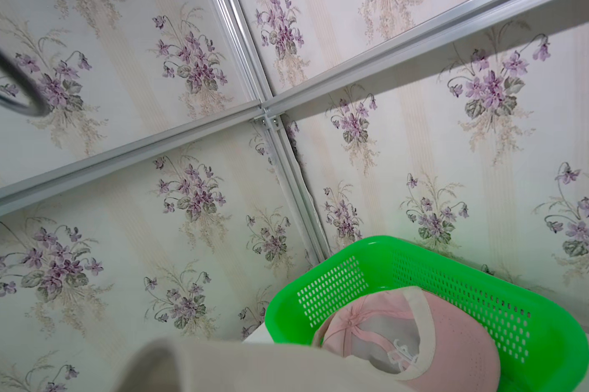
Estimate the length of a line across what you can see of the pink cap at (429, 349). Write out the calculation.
True span ≈ 23.2 cm
Opposite edges: (346, 305), (497, 386)
Apparent span = sqrt((497 - 346)^2 + (386 - 305)^2) = 171 px
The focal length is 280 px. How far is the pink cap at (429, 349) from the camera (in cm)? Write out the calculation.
Depth = focal length * true span / apparent span = 280 * 23.2 / 171 = 38.0 cm
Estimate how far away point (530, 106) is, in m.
0.336
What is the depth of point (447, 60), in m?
0.375
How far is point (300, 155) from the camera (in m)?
0.674
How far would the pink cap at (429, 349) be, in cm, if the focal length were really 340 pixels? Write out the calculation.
Depth = focal length * true span / apparent span = 340 * 23.2 / 171 = 46.1 cm
